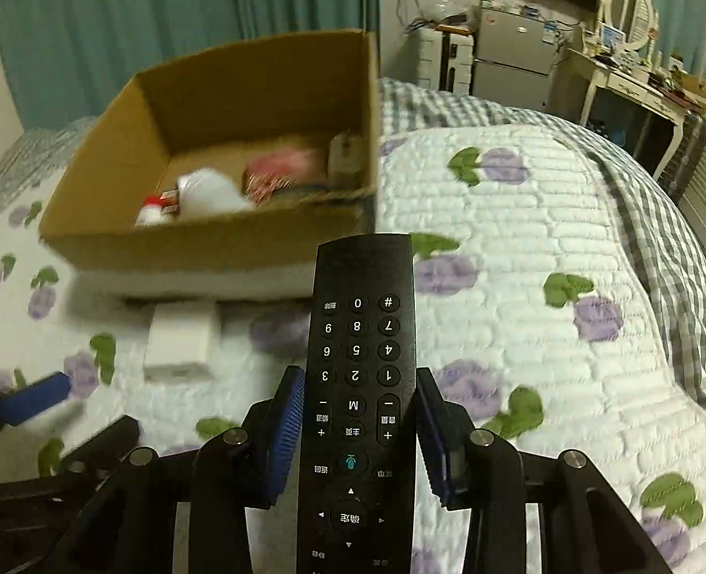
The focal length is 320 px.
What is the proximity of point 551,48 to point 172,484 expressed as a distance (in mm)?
1881

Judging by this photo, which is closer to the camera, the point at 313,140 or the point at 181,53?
the point at 313,140

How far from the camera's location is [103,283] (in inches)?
7.22

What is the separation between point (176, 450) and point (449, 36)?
169.8 centimetres

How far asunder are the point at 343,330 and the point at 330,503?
0.063 meters

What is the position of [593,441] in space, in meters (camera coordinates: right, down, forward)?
(0.130, 0.083, 0.125)

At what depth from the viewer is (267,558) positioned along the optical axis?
121mm

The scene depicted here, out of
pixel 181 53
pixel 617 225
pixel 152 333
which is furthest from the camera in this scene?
pixel 181 53

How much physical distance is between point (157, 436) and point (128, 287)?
103mm

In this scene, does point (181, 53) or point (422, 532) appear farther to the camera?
point (181, 53)

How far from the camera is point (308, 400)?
110mm

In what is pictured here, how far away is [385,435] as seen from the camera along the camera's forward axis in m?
0.098

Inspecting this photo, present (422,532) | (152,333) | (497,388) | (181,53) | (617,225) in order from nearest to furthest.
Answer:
(422,532), (497,388), (152,333), (617,225), (181,53)

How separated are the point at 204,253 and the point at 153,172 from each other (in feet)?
0.640

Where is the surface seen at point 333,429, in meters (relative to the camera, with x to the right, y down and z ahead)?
(-0.007, 0.048, 0.103)

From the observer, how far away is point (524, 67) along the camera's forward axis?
3.857 feet

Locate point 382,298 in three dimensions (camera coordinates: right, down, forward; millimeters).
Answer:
(11, 4, 123)

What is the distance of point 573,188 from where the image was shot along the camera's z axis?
23.0 centimetres

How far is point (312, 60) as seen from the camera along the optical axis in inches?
8.75

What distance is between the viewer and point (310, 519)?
0.088 metres

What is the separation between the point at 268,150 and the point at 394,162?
12.0cm

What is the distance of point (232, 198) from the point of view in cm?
20.5

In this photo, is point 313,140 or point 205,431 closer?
point 205,431
